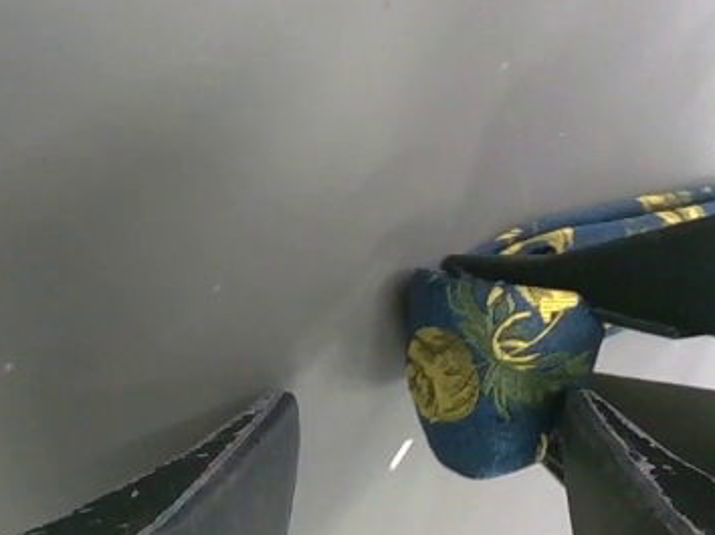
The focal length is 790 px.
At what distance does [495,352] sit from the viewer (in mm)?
139

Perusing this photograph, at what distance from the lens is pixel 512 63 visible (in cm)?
17.9

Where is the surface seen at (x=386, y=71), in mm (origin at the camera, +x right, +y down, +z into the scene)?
(6, -37, 151)

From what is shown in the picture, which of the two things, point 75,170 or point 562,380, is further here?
point 562,380

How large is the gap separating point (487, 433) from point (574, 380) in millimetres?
20

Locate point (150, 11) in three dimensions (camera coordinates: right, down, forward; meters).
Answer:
(-0.029, -0.036, 0.116)

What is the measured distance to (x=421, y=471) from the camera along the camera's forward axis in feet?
0.64

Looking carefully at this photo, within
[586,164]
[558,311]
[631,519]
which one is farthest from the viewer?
[586,164]

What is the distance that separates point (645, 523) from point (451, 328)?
65 millimetres

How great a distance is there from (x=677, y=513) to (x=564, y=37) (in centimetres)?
13.8

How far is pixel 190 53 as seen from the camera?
12.2 centimetres

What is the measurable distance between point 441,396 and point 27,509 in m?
0.07

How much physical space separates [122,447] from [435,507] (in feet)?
0.32

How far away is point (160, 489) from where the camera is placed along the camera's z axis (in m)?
0.10

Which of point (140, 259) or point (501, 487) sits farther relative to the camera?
point (501, 487)

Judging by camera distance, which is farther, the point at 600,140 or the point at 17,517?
the point at 600,140

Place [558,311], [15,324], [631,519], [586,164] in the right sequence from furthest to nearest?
[586,164] → [558,311] → [15,324] → [631,519]

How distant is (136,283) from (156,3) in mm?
41

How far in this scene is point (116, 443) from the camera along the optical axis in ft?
0.42

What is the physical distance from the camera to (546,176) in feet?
0.66

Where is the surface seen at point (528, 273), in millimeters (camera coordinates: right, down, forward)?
(35, 1, 159)

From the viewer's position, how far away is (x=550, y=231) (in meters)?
0.20

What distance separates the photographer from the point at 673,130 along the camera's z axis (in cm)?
25.1
